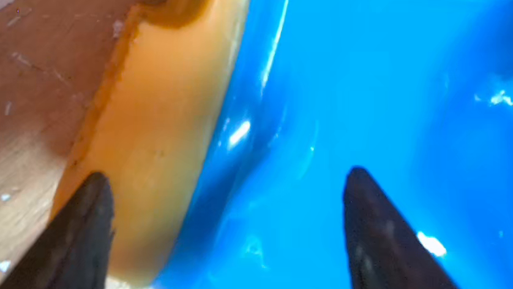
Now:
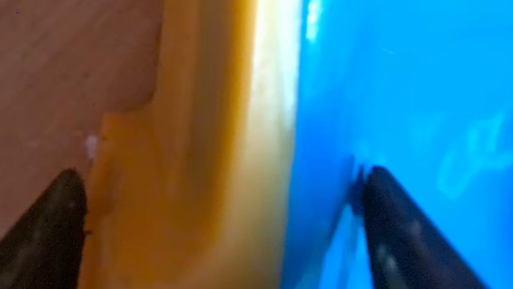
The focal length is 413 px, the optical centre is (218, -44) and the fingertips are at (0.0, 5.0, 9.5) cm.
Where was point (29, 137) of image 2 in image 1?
[75, 10]
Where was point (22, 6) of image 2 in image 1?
out of view
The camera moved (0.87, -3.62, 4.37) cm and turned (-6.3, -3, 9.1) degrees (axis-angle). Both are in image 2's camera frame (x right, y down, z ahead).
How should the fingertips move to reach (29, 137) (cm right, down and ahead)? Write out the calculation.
Same point in image 1: (75, 10)
Lens distortion: small
Corrected for the turn = (75, 10) rotated by (6.3, 3, -9.1) degrees = (107, -16)
Shift in y = -16 - 137 = -153 px
Pixels from centre = -16 - (-44) = 28 px
Depth = (focal length * move down - pixels from centre * move ahead) / shift = (413 * (-3.62) - 28 * 4.37) / (-153) = (-1495.06 - 122.36) / (-153) = -1617.42 / (-153) = 10.6 cm
Right of the camera: about -4.9 cm
Down from the camera: about 4.4 cm
From the fingertips = (right, down, depth) - fingertips = (-4.9, 4.4, 10.6) - (0.0, 5.0, 9.5) = (-4.9, -0.6, 1.1) cm
Between the fingers? maybe
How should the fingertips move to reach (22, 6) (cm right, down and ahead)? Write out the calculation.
Same point in image 1: out of view, so can't triangulate
Depth: about 11.3 cm
Right of the camera = (x - centre x) * depth / focal length = (22 - 218) * 11.3 / 413 = -5.4 cm
Down from the camera = (y - centre y) * depth / focal length = (6 - (-44)) * 11.3 / 413 = 1.4 cm
From the fingertips = (right, down, depth) - fingertips = (-5.4, 1.4, 11.3) - (0.0, 5.0, 9.5) = (-5.4, -3.6, 1.8) cm
Between the fingers? no
